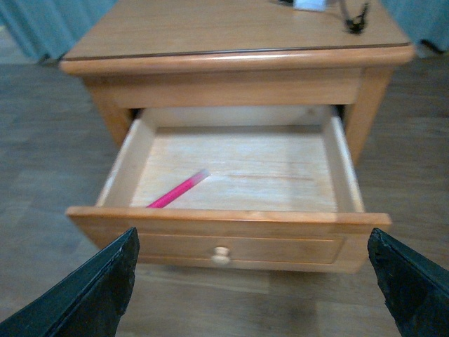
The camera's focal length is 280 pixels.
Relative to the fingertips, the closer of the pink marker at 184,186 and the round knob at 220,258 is the round knob.
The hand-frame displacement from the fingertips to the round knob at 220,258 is 14mm left, 211mm down and 184mm forward.
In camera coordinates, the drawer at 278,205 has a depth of 436mm.
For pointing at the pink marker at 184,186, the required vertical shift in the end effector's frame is down.
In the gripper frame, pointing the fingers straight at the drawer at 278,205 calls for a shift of 74mm right and 194mm down.
